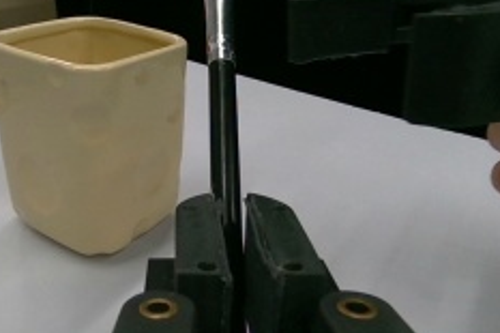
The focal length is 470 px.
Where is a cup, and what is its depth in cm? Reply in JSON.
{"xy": [86, 71], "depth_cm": 19.6}
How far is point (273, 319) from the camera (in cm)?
7.8
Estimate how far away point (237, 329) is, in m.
0.09
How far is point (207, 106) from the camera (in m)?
0.46
